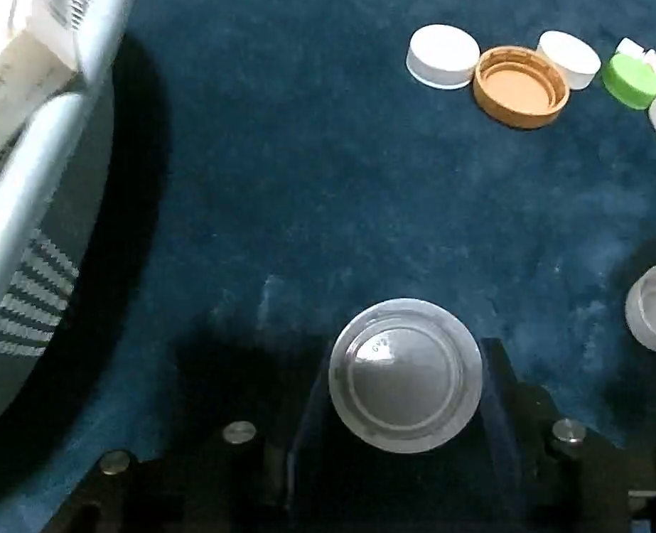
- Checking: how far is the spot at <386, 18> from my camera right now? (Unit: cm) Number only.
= 18.2
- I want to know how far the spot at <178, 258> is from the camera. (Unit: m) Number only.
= 0.140
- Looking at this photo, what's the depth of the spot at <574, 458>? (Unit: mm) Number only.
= 66
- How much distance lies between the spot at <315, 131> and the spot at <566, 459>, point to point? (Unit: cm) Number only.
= 13.3
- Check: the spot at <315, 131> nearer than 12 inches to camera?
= yes
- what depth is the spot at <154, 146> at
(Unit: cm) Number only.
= 15.8
